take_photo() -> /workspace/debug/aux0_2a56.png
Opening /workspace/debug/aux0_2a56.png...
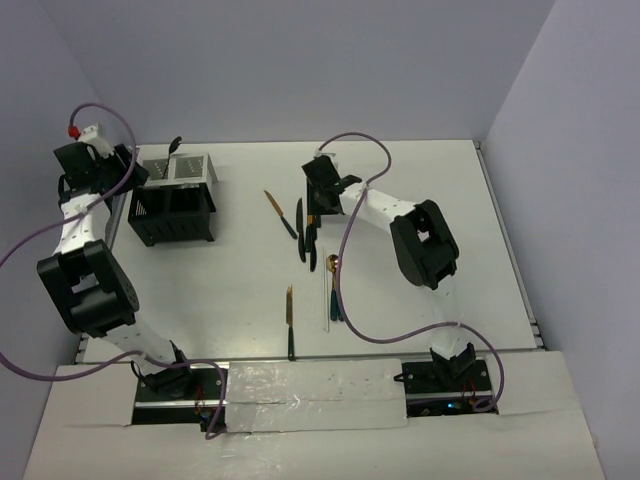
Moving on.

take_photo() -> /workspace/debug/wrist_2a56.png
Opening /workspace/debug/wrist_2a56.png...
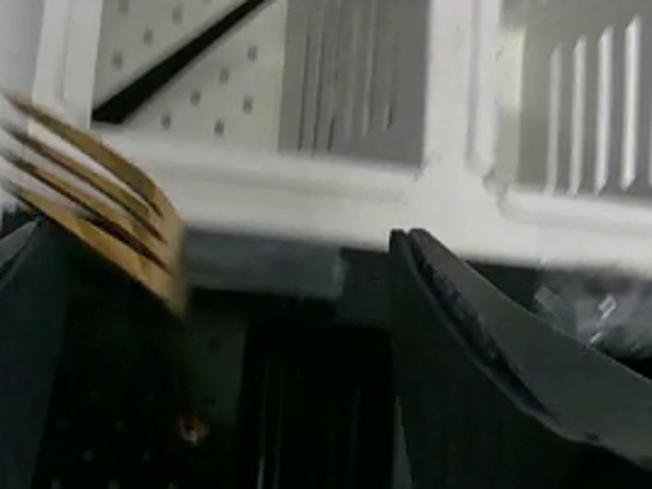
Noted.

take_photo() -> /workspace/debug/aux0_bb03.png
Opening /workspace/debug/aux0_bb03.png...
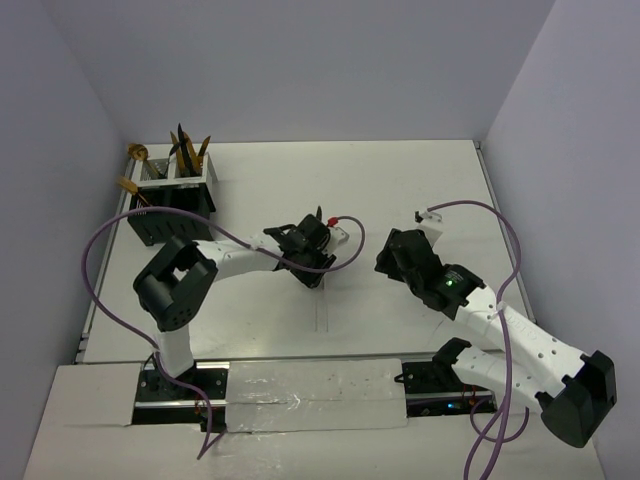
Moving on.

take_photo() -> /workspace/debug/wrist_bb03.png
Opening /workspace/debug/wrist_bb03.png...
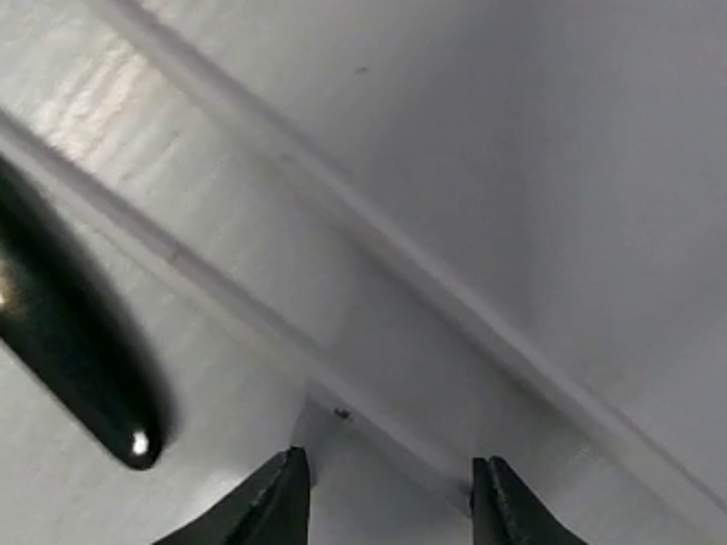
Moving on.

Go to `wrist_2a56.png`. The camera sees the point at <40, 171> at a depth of 17 centimeters.
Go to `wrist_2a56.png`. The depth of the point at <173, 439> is 29 centimeters.
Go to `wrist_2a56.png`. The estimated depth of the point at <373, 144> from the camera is 24 centimeters.
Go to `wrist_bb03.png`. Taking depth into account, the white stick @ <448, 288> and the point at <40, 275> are 6 centimeters apart.
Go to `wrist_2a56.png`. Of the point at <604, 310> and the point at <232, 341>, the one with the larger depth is the point at <232, 341>.
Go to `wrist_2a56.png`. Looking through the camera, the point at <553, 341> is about 10 centimeters away.
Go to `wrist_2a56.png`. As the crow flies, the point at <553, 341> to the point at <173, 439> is 21 centimeters.
